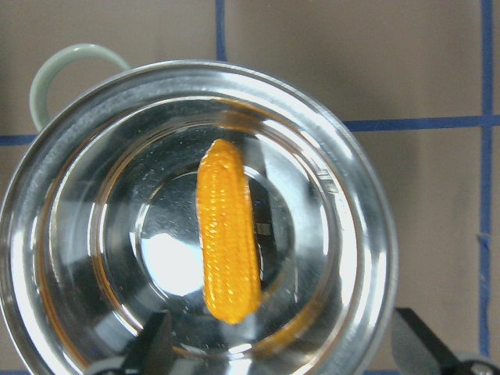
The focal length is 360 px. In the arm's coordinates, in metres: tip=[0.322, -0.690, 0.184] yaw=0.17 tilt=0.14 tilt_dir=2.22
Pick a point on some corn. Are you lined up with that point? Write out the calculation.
Corn: pixel (231, 289)
Where the gripper would land: (278, 263)
Error right in the picture ≈ -0.033 m
Error up in the picture ≈ -0.009 m
Picture right, in the arm's axes = (cos(yaw), sin(yaw)) = (cos(0.17), sin(0.17)) = (0.986, 0.169)
Picture up, in the arm's axes = (-sin(yaw), cos(yaw)) = (-0.169, 0.986)
Move = error right × picture right + error up × picture up = -0.033 × (0.986, 0.169) + (-0.009) × (-0.169, 0.986) = (-0.031, -0.014) m
Target = tip + move = (0.322, -0.690) + (-0.031, -0.014) = (0.291, -0.704) m
Length of the move = √((-0.031)² + (-0.014)²) = 0.034 m
Lined up (within 0.02 m)? 0.034 ≥ 0.02, so no
